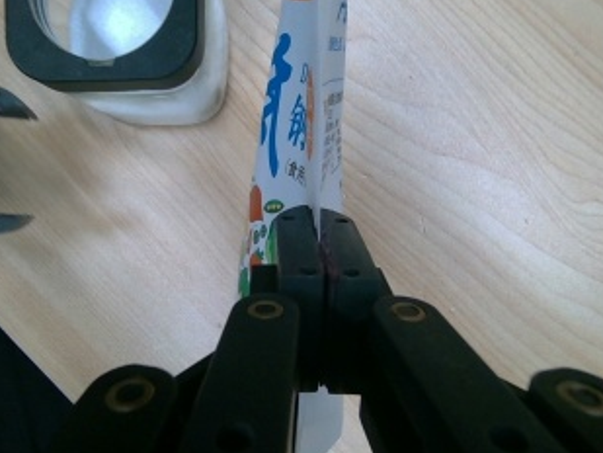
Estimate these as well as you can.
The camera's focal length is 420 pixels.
depth of the point at [391, 135]: 23.7 cm.
distance from camera to the point at [502, 278]: 24.0 cm.
the point at [71, 289] distance from viewpoint: 23.4 cm.
